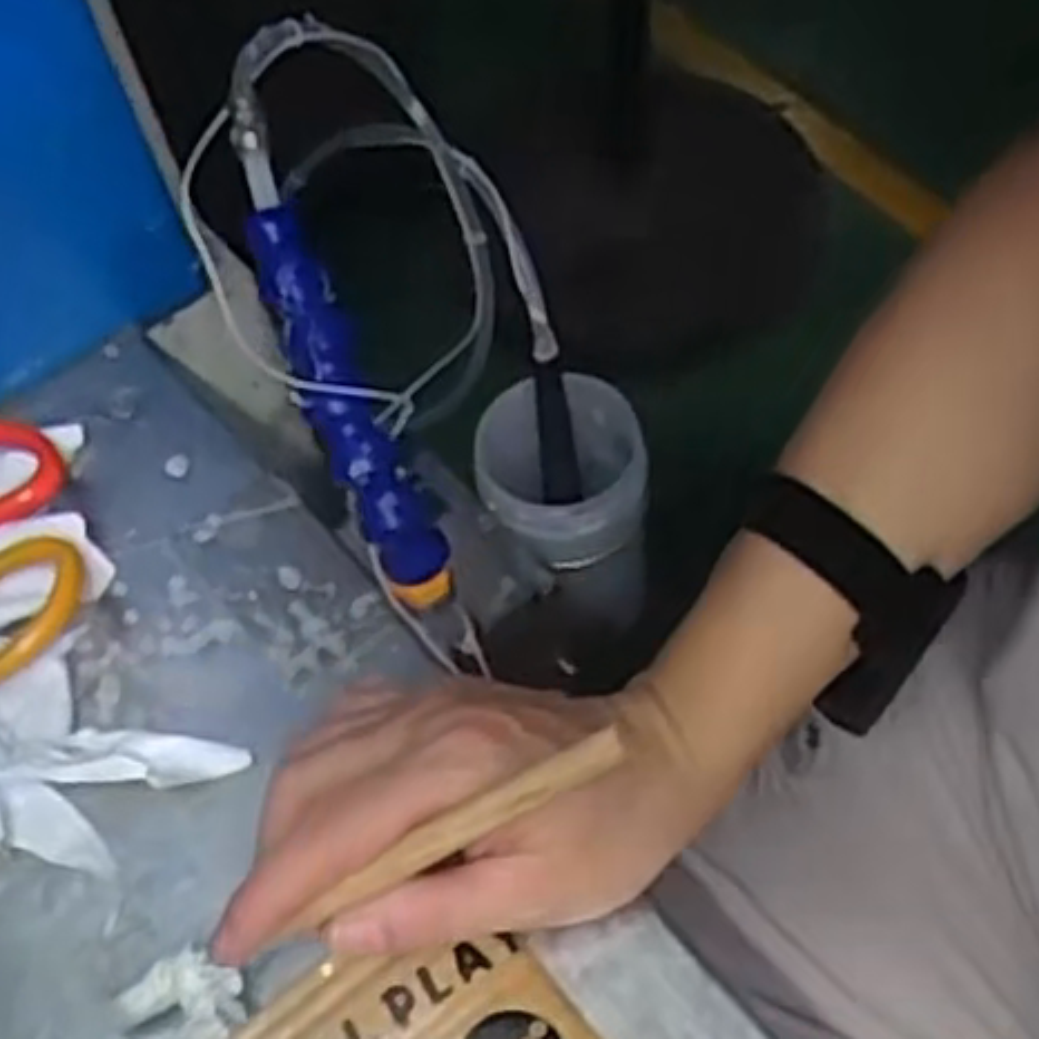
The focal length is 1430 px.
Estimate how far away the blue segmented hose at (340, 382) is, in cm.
48.3
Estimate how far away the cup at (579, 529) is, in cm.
64.5
